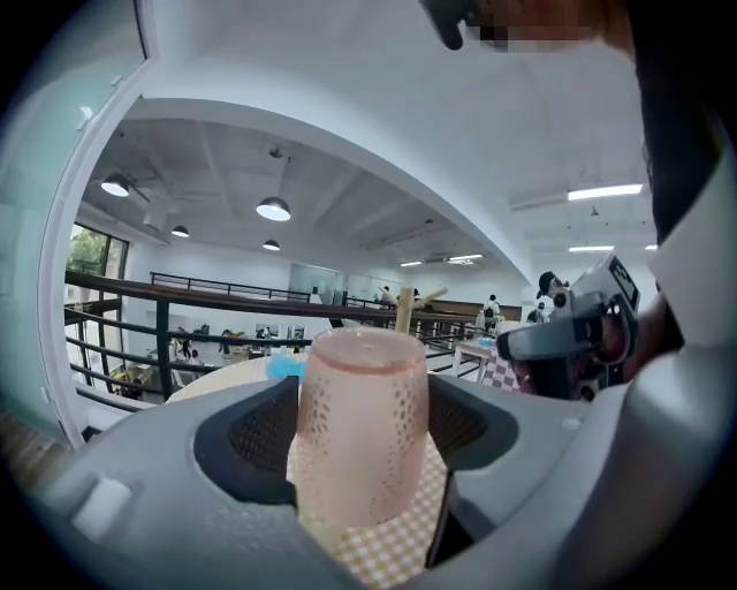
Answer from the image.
Prompt: What's the depth of point (x=489, y=219) in this frame?
[A] 0.60 m
[B] 2.31 m
[C] 1.17 m
Response: [B]

Prompt: How far into the scene is point (x=339, y=205), counting from the camera?
[A] 4.63 m
[B] 2.21 m
[C] 9.68 m
Response: [A]

Prompt: From the camera's point of view, is point (x=364, y=285) more than 10 m away?
[A] No
[B] Yes
Response: [A]

Prompt: Distance of point (x=451, y=181) from camera < 0.76 m?
[A] Yes
[B] No
Response: [B]

Prompt: Tell me the distance from the viewpoint to point (x=422, y=267).
[A] 11.56 m
[B] 6.98 m
[C] 19.16 m
Response: [B]

